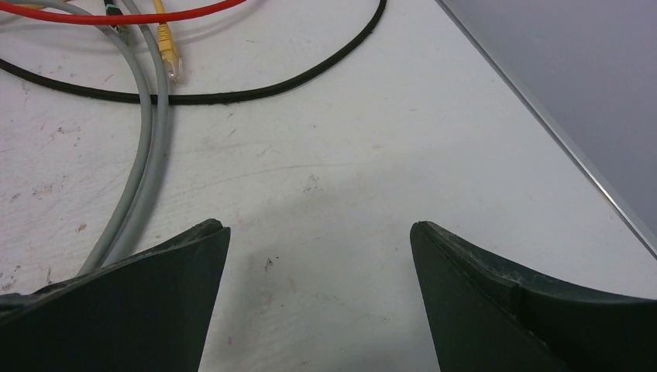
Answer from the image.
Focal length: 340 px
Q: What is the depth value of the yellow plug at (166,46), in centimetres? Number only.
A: 23.4
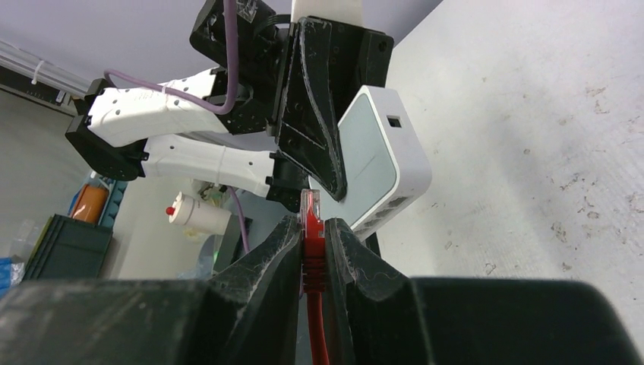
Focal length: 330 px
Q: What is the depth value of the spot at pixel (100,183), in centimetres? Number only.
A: 246.1
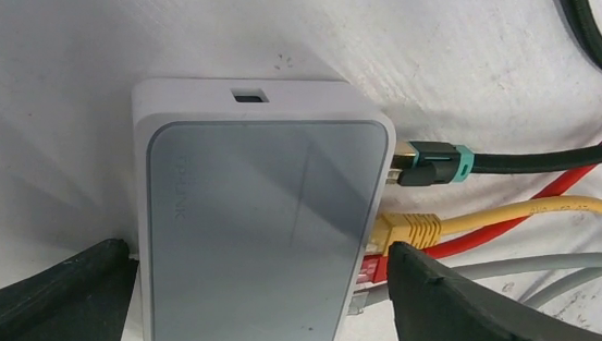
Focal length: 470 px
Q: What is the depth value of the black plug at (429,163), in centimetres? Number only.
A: 15.6
